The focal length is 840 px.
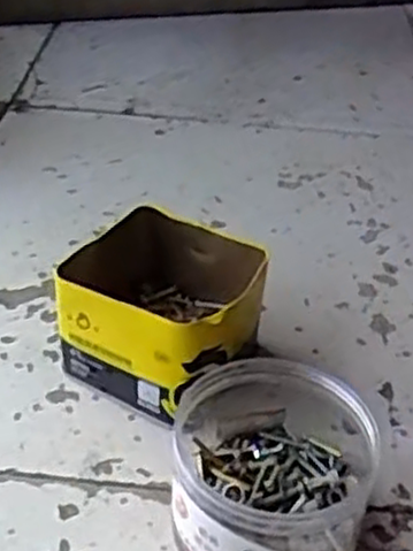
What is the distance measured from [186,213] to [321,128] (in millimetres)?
231

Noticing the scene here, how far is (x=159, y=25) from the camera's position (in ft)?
3.79

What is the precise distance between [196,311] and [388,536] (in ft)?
0.72

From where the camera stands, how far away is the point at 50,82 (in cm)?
100.3

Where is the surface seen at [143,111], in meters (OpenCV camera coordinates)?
(-0.074, -0.192, 0.971)

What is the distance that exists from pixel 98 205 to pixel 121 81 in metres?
0.28

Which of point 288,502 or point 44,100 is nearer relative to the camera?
point 288,502

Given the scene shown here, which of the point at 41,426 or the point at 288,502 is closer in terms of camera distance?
the point at 288,502

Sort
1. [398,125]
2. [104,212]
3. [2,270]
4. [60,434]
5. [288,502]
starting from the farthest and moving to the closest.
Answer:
[398,125]
[104,212]
[2,270]
[60,434]
[288,502]

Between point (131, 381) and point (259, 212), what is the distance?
10.96 inches

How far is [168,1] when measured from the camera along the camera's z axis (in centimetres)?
118.2

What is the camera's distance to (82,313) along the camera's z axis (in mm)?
575

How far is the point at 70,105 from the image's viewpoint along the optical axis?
0.97 m

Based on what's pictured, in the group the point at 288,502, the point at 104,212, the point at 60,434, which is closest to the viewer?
the point at 288,502

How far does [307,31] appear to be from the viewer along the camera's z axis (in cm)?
116.6

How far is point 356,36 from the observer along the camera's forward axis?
3.805 feet

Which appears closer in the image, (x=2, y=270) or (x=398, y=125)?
(x=2, y=270)

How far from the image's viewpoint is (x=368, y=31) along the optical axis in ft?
3.83

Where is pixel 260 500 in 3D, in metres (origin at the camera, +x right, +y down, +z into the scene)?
(0.032, 0.135, 0.521)

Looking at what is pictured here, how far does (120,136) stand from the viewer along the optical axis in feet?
3.00

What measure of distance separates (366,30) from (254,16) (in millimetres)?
160

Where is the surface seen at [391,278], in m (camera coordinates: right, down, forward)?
(0.160, 0.002, 0.733)

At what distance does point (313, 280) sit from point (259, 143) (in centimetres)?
24.2
